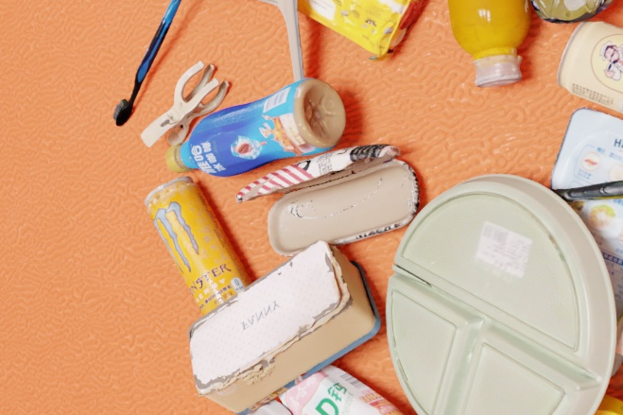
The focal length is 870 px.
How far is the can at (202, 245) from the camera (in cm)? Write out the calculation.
Endpoints: (163, 183), (227, 301)
Real size ≈ 13.2 cm
Apparent size = √((227 - 163)² + (301 - 183)²) = 134 px
Distance = focal length · real size / apparent size = 870 · 13.2 / 134 = 85.7 cm
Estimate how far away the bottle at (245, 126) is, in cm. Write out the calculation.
Endpoints: (167, 164), (343, 105)
Real size ≈ 17.4 cm
Apparent size = √((343 - 167)² + (164 - 105)²) = 186 px
Distance = focal length · real size / apparent size = 870 · 17.4 / 186 = 81.4 cm
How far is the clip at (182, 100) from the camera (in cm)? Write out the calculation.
Endpoints: (215, 69), (143, 142)
Real size ≈ 10.4 cm
Apparent size = √((215 - 143)² + (142 - 69)²) = 103 px
Distance = focal length · real size / apparent size = 870 · 10.4 / 103 = 87.8 cm
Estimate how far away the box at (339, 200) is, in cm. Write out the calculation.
Endpoints: (236, 200), (399, 151)
Real size ≈ 15.2 cm
Apparent size = √((399 - 236)² + (200 - 151)²) = 170 px
Distance = focal length · real size / apparent size = 870 · 15.2 / 170 = 77.8 cm
